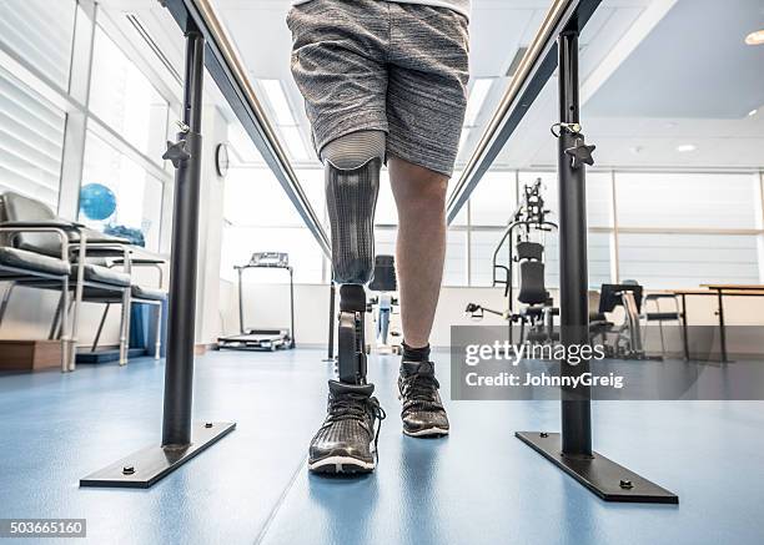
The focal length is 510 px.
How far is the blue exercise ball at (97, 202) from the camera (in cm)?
362.5
